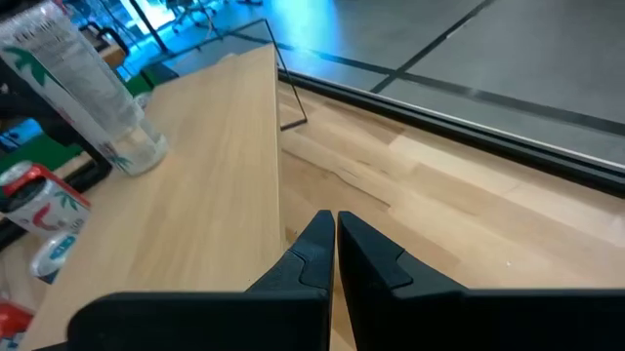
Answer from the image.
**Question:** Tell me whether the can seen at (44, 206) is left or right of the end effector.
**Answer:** Left, judging by the image.

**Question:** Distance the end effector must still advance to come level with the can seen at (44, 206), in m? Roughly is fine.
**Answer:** 0.19 meters in the pointing direction.

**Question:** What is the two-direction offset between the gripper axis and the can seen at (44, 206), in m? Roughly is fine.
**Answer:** Move the gripper 0.28 meters to the left and 0.09 meters down.

